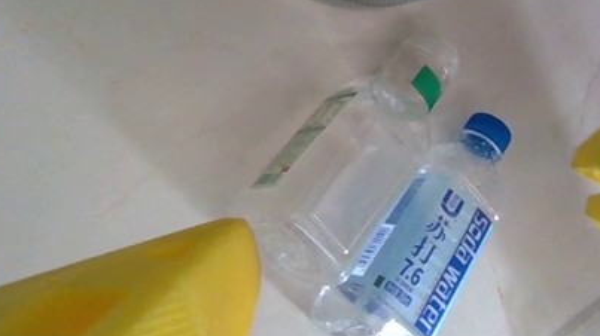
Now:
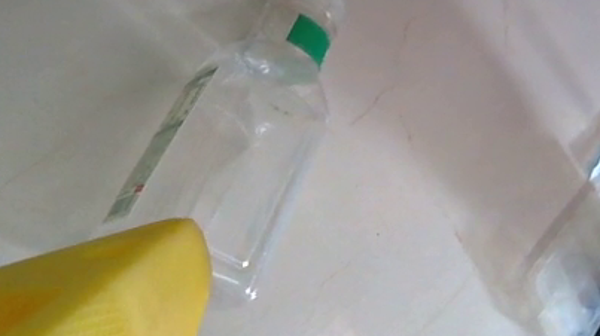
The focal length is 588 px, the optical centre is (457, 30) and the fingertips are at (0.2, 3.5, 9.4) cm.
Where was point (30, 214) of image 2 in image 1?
[198, 169]
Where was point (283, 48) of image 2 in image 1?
[406, 89]
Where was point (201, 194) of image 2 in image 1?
[330, 186]
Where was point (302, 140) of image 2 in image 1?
[408, 165]
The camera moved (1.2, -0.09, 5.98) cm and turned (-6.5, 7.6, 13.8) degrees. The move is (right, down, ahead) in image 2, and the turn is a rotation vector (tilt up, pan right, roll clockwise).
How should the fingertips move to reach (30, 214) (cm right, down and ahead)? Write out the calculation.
Same point in image 1: (198, 169)
Lens distortion: small
Corrected for the turn = (198, 169) rotated by (6.5, -7.6, -13.8) degrees = (143, 176)
Disparity in x = 143 - 30 = 113 px
Pixels from centre = 143 - 457 = -314 px
Depth = (focal length * move right - pixels from centre * move ahead) / disparity = (588 * 1.2 - (-314) * 5.98) / 113 = (705.6 - (-1877.72)) / 113 = 2583.32 / 113 = 22.9 cm
Right of the camera ~ -16.9 cm
Down from the camera ~ 7.3 cm
From the fingertips = (right, down, depth) - fingertips = (-16.9, 7.3, 22.9) - (0.2, 3.5, 9.4) = (-17.1, 3.8, 13.5) cm
Would the fingertips close on that exact spot? no
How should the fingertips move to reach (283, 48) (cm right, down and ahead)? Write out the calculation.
Same point in image 1: (406, 89)
Lens distortion: small
Corrected for the turn = (406, 89) rotated by (6.5, -7.6, -13.8) degrees = (335, 43)
Disparity in x = 335 - 283 = 52 px
Pixels from centre = 335 - 457 = -122 px
Depth = (focal length * move right - pixels from centre * move ahead) / disparity = (588 * 1.2 - (-122) * 5.98) / 52 = (705.6 - (-729.56)) / 52 = 1435.16 / 52 = 27.6 cm
Right of the camera = (x - centre x) * depth / focal length = (283 - 457) * 27.6 / 588 = -8.2 cm
Down from the camera = (y - centre y) * depth / focal length = (48 - 30) * 27.6 / 588 = 0.8 cm
From the fingertips = (right, down, depth) - fingertips = (-8.2, 0.8, 27.6) - (0.2, 3.5, 9.4) = (-8.4, -2.7, 18.2) cm
Would the fingertips close on that exact spot? no
